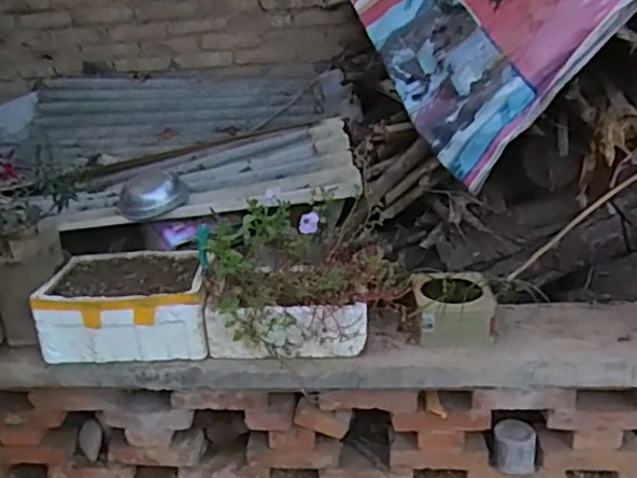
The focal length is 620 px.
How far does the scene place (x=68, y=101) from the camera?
7.669ft

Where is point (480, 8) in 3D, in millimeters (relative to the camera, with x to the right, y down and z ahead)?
(408, -583, 1594)

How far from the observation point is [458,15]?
1.668m

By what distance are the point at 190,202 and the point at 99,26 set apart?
127.1cm

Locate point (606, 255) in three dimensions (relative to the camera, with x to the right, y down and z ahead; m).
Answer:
(0.733, 0.043, 1.629)

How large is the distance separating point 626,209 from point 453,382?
0.614m

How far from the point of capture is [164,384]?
151.5 centimetres

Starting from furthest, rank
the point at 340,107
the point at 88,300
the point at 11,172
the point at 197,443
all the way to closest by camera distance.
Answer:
the point at 340,107 → the point at 197,443 → the point at 11,172 → the point at 88,300

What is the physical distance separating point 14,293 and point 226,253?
57.6 centimetres

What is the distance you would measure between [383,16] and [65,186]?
1063 millimetres

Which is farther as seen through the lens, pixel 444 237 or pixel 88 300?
pixel 444 237

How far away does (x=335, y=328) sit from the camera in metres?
1.389

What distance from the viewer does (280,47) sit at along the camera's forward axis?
2483mm

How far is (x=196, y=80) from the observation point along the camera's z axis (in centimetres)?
244.1

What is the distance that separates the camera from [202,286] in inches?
57.41

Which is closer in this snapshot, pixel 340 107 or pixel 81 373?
pixel 81 373

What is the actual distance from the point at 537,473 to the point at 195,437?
91.2 cm

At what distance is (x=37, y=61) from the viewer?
250.4 cm

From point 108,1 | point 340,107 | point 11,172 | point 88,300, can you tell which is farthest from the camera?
point 108,1

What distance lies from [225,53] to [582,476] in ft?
6.369

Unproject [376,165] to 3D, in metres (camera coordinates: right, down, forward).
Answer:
(0.156, -0.201, 1.706)

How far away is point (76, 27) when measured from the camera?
2501 millimetres

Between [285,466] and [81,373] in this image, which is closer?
[81,373]
